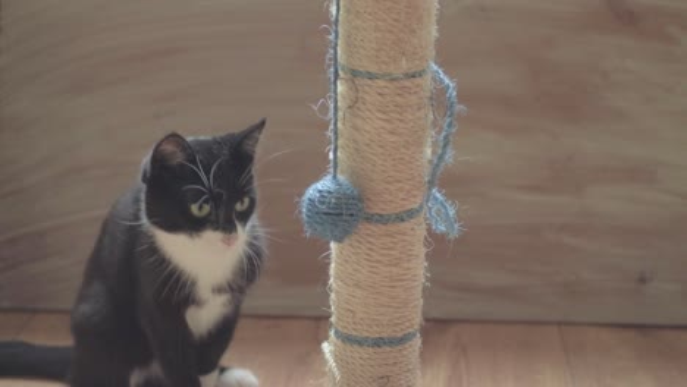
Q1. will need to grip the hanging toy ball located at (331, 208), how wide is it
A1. Side to side, the width of the hanging toy ball located at (331, 208) is about 0.2 feet.

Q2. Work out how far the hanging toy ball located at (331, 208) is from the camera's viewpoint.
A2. Measured from the camera, the hanging toy ball located at (331, 208) is 4.6 feet away.

